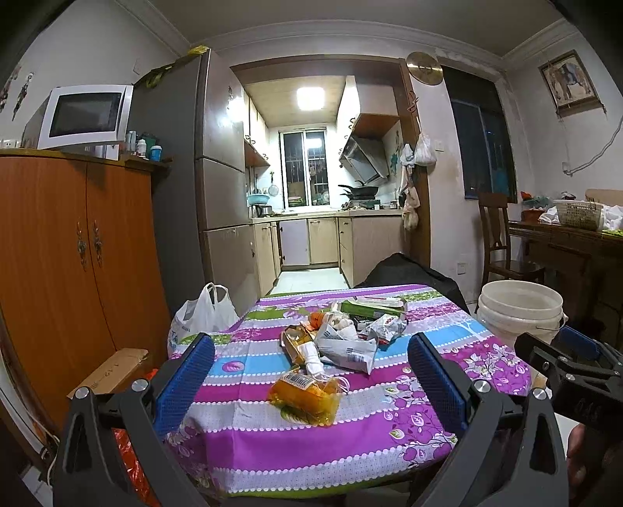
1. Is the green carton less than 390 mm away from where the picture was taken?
No.
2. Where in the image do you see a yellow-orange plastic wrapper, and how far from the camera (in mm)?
[305, 396], 279 mm
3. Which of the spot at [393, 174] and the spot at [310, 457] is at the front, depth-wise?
The spot at [310, 457].
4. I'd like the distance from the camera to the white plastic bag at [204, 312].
845 mm.
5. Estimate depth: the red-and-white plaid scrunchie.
I can't see the red-and-white plaid scrunchie here.
